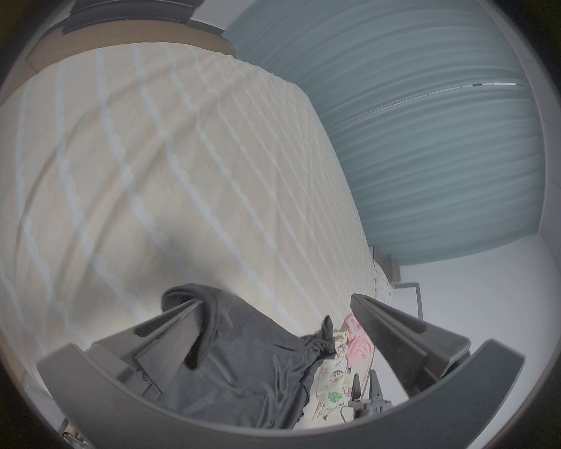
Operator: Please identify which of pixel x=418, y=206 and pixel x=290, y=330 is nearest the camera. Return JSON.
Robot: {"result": "pixel x=290, y=330"}
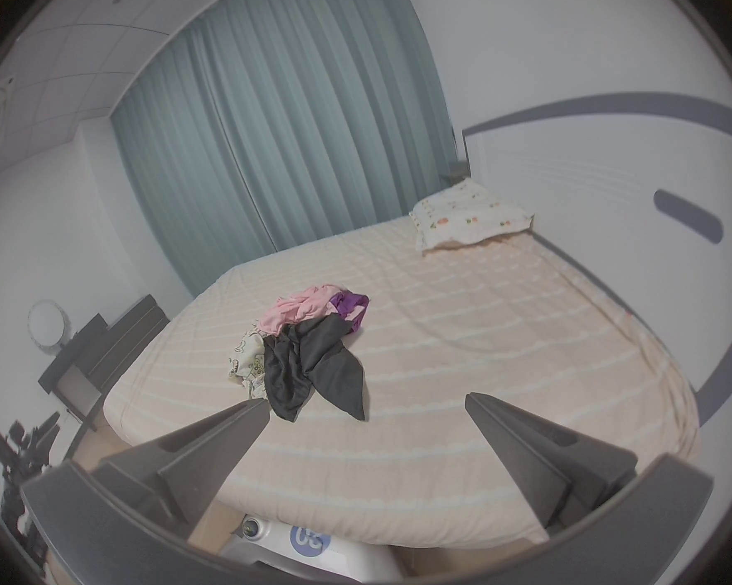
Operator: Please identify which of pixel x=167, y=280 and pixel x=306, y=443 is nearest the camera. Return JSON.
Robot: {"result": "pixel x=306, y=443"}
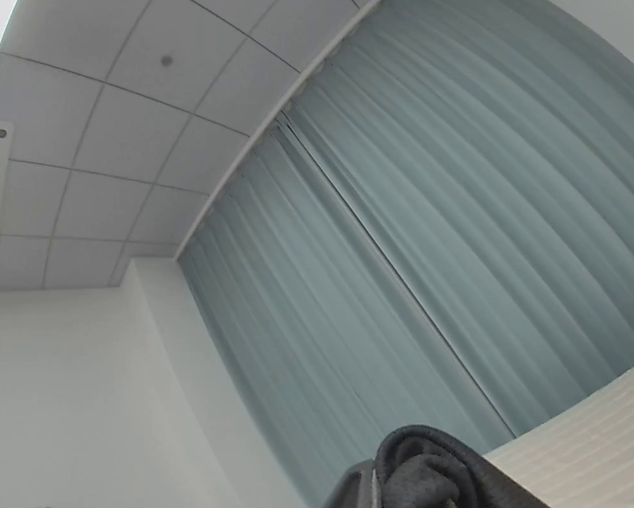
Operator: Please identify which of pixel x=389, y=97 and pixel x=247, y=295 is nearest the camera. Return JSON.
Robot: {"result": "pixel x=389, y=97"}
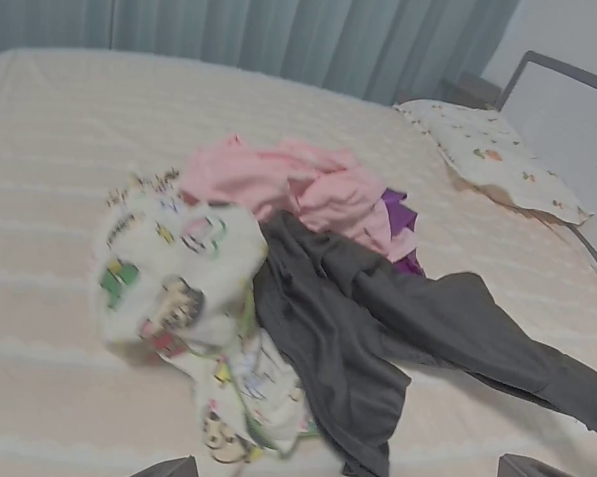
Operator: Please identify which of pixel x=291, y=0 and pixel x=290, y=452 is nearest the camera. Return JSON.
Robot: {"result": "pixel x=290, y=452"}
